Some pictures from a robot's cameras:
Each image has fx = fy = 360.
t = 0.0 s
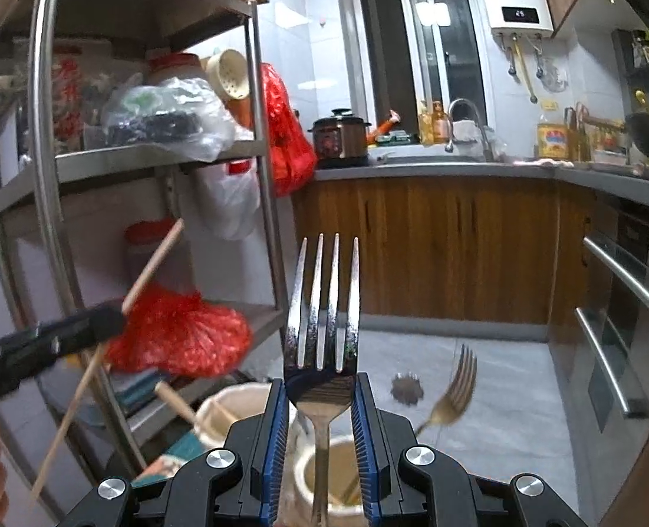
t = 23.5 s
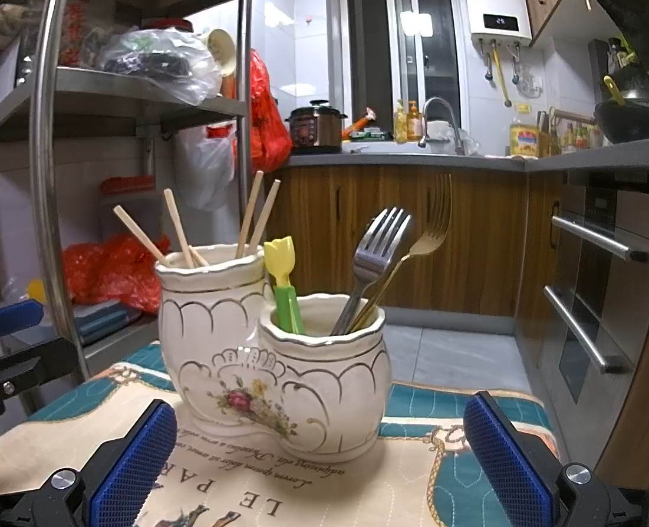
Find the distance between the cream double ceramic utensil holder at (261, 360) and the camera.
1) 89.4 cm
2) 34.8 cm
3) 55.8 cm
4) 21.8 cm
4) 21.8 cm
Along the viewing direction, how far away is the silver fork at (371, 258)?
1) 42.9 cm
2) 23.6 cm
2) 23.6 cm
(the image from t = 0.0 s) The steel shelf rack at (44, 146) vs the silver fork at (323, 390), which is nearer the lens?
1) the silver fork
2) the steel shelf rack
1) the silver fork
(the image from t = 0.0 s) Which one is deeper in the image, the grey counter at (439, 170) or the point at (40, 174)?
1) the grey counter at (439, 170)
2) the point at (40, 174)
1) the grey counter at (439, 170)
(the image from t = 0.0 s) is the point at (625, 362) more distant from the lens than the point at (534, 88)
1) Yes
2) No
2) No
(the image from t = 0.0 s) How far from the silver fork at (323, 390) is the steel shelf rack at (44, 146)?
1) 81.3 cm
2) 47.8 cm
2) 47.8 cm
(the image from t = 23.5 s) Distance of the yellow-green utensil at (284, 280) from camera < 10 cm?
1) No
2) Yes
1) No
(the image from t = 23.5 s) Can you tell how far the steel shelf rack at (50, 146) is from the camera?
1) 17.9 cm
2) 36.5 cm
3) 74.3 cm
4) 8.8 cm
2) 36.5 cm
